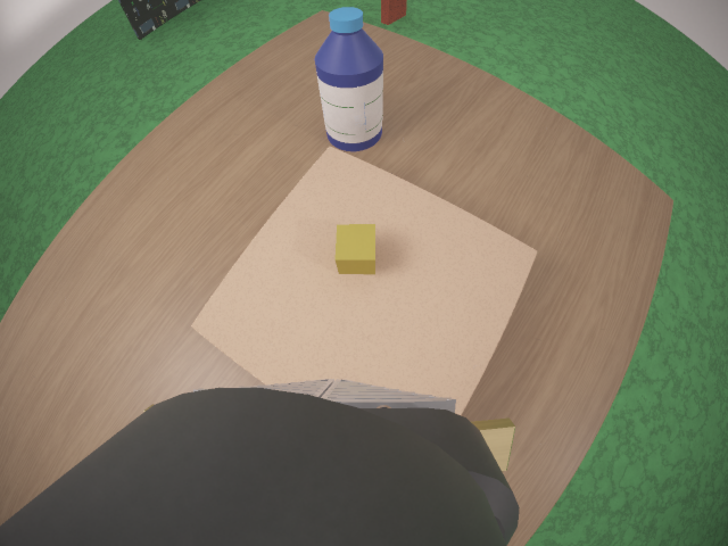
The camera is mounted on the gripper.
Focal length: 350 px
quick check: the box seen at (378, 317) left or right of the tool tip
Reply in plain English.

The box seen at (378, 317) lies to the gripper's right.

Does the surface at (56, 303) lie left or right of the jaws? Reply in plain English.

The lateral correction needed for the surface at (56, 303) is to the left.

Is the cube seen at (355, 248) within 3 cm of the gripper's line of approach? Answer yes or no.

No.

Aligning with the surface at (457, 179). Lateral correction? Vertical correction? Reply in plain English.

To point right at the surface at (457, 179), I need to shift 10.9 cm right and 12.6 cm up.

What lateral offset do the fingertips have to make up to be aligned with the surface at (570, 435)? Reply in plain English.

Taken left-right from the claw, the surface at (570, 435) is located 20.5 cm right.

